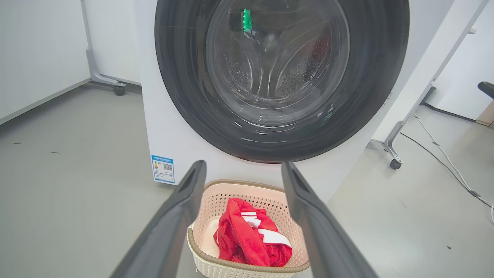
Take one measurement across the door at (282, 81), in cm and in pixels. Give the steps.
Physical span ≈ 47.4 cm
Opposite edges: (164, 81), (395, 81)
Span in the image = 395 - 164 = 231 px
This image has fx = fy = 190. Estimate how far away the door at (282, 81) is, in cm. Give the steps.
Depth = focal length · physical span / span in the image = 190 · 47.4 / 231 = 39.0 cm
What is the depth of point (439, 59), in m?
0.865
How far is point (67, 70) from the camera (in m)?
0.887
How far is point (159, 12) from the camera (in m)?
0.343
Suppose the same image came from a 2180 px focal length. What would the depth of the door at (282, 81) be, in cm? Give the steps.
Depth = focal length · physical span / span in the image = 2180 · 47.4 / 231 = 447.3 cm
